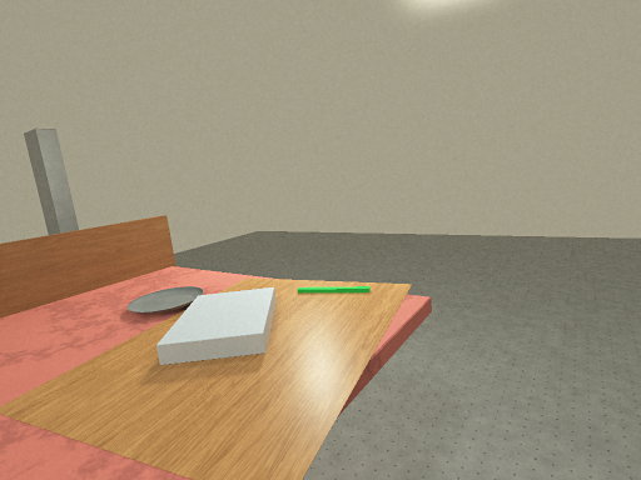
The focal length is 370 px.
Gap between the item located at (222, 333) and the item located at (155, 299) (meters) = 0.026
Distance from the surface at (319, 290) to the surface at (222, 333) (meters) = 0.255
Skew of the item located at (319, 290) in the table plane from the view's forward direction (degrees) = 74
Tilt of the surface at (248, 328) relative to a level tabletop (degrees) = 1
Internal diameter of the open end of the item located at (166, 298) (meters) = 0.141
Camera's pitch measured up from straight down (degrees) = 79
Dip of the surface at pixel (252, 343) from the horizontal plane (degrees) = 90
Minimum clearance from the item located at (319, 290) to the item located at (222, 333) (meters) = 0.055
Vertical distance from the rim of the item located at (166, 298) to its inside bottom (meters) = 0.011
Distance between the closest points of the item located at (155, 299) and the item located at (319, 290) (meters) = 0.194
